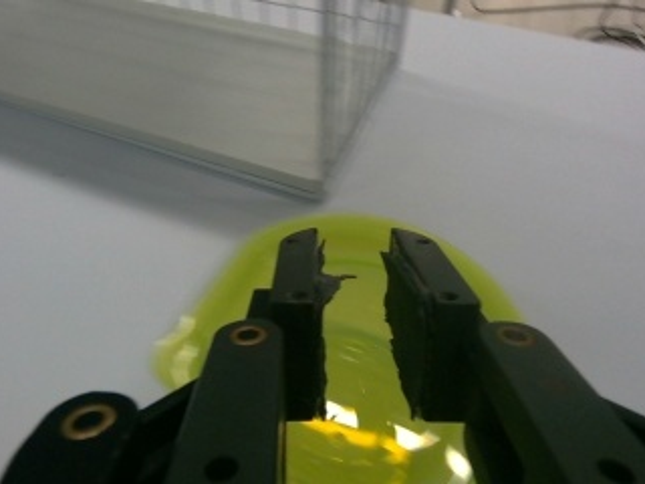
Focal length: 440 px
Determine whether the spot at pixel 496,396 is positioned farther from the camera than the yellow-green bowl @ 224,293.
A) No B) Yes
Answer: A
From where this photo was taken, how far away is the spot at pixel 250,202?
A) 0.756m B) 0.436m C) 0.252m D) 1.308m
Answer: C
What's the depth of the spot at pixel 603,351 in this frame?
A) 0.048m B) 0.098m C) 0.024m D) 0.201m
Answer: D
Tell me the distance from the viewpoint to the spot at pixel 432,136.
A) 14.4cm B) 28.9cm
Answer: B
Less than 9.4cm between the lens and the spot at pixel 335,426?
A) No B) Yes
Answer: A
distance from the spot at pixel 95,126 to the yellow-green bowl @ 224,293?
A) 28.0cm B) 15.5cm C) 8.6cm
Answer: B
